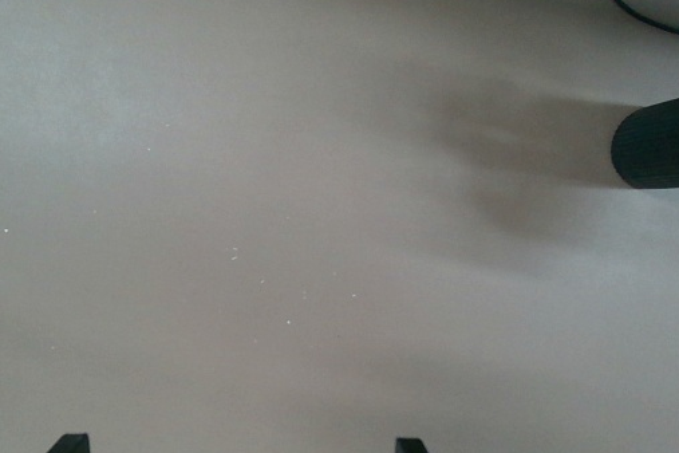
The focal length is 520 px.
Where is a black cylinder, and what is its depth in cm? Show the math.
Location: (660, 142)
Endpoints: (659, 105), (659, 188)
Size in the image = 188 − 105 = 83 px
True size ≈ 8.8 cm
Distance from the camera = focal length × true size / size in the image = 520 × 8.8 / 83 = 55.1 cm
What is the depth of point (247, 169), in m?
0.597
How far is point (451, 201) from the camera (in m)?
0.608
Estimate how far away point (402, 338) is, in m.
0.626
